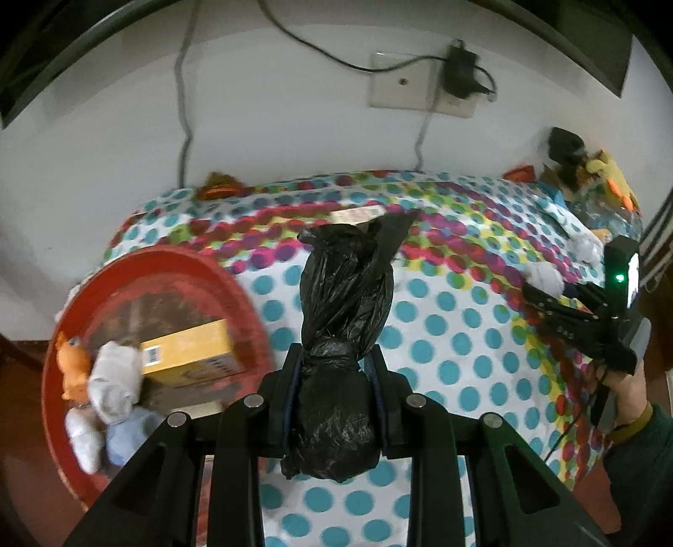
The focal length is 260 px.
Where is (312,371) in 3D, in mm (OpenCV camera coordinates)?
(-9, 35, 101)

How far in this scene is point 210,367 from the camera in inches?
7.38

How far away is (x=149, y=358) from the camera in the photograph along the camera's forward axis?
0.168m

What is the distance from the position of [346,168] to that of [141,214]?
329 mm

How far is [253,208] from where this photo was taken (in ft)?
1.101

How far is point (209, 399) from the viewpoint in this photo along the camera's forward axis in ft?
0.660

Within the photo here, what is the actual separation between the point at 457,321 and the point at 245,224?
0.925 ft

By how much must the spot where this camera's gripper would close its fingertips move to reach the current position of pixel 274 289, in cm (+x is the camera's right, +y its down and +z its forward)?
(-6.4, -3.1, 13.6)

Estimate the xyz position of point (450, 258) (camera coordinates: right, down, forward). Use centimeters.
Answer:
(14.1, -3.3, 29.4)

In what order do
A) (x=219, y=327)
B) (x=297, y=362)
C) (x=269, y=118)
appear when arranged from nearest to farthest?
1. (x=297, y=362)
2. (x=219, y=327)
3. (x=269, y=118)

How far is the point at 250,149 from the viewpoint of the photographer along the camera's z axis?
323 millimetres

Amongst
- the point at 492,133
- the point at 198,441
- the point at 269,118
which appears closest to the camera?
the point at 198,441

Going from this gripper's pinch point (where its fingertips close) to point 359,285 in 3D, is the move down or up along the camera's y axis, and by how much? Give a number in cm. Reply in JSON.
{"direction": "up", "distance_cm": 3.5}

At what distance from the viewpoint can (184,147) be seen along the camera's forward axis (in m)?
0.289

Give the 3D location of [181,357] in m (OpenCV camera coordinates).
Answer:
(-0.120, 0.056, 0.171)

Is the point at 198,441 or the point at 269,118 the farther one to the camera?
the point at 269,118

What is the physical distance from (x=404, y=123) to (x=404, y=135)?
0.87 inches

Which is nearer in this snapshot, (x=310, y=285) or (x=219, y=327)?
(x=310, y=285)

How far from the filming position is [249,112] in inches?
10.79

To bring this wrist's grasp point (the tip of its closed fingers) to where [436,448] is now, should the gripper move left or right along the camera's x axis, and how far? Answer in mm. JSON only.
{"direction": "right", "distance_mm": 27}

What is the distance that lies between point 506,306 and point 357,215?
0.208m

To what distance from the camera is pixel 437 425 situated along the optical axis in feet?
0.209

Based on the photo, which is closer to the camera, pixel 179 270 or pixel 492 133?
pixel 179 270

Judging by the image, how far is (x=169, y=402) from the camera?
19.4 cm

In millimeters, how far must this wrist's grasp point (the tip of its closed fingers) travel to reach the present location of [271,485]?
144

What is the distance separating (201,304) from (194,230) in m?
0.112

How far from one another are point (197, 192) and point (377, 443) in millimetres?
403
